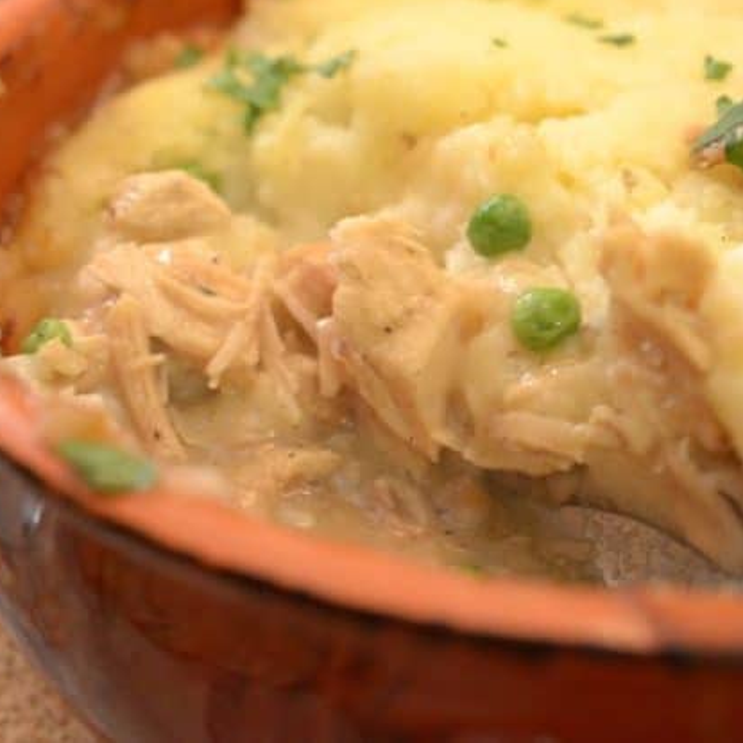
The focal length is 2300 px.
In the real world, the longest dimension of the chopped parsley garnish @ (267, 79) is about 2.1 centimeters.
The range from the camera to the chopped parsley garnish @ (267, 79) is 32.3 centimeters.
